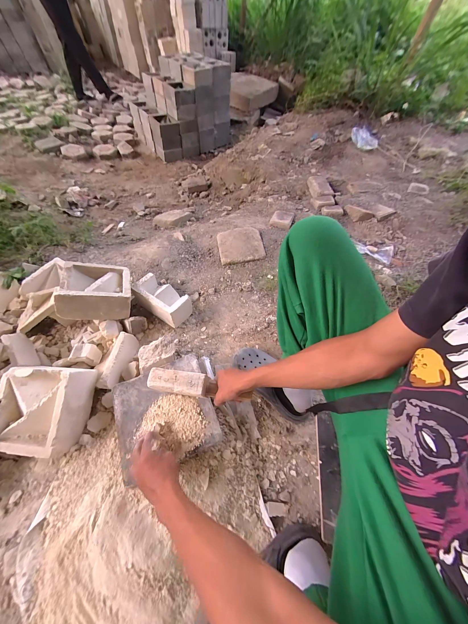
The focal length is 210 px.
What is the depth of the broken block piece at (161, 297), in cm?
79.4
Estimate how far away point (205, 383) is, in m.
0.48
